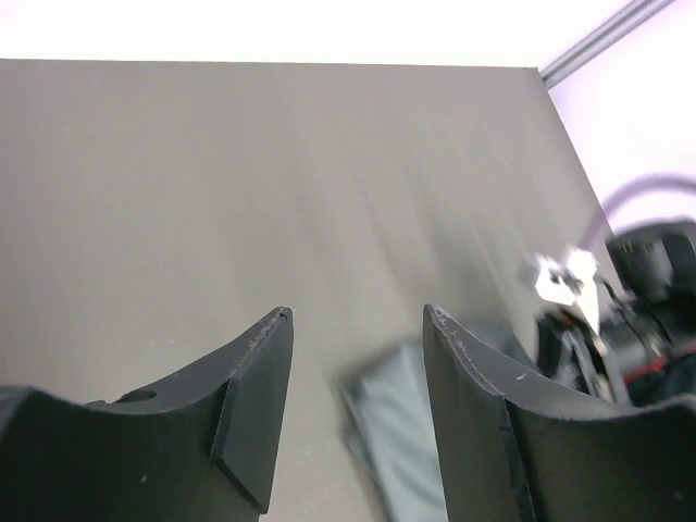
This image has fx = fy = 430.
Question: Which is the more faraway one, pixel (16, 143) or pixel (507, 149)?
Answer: Pixel (507, 149)

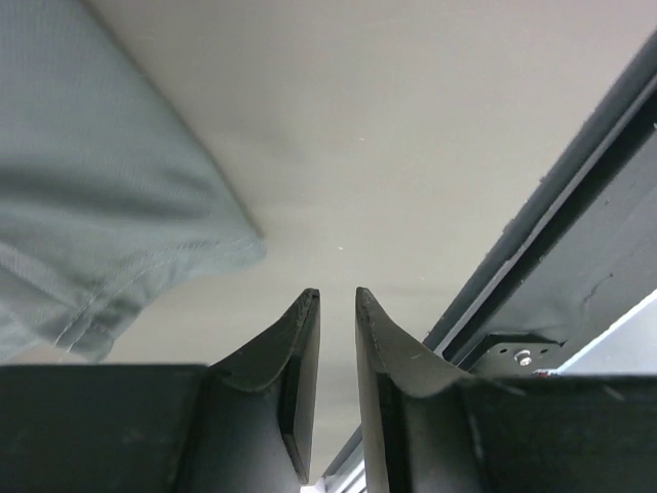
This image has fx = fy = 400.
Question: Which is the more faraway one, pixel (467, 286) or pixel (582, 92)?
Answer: Pixel (467, 286)

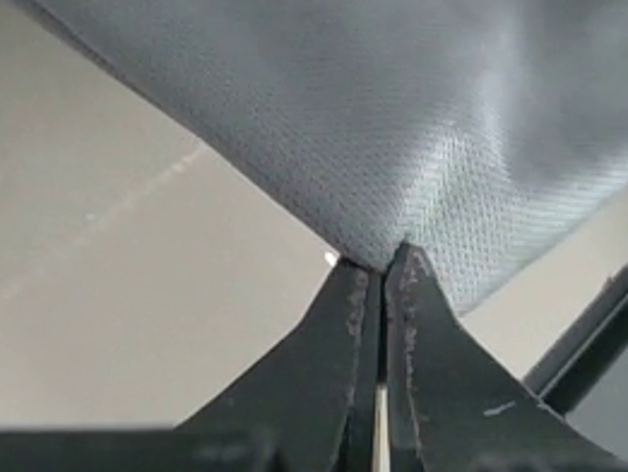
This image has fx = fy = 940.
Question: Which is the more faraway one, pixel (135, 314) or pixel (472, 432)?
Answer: Pixel (135, 314)

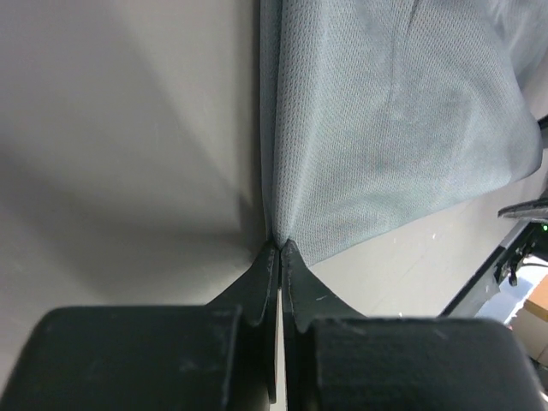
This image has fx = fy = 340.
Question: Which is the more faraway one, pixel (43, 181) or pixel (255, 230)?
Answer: Pixel (255, 230)

